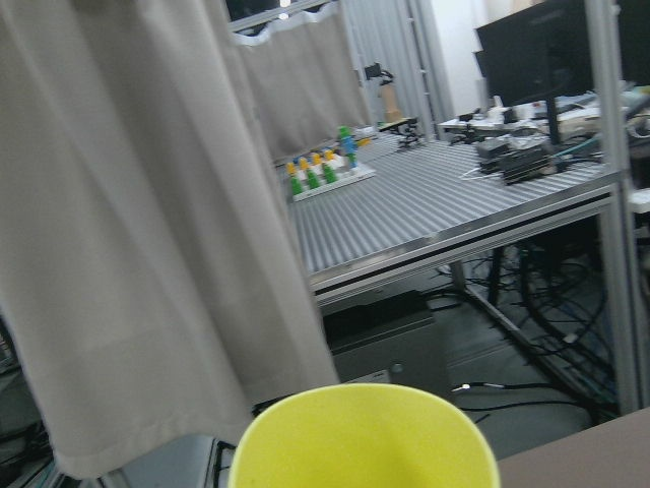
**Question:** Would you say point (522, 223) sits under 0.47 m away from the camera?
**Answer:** No

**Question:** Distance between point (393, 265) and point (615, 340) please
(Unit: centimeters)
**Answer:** Best guess: 49.5 cm.

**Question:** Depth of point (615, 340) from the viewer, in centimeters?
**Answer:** That's 97.1 cm.

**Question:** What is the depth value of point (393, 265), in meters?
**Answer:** Close to 0.921 m.

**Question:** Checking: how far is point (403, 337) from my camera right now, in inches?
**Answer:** About 44.5 in.

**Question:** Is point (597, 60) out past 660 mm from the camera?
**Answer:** Yes

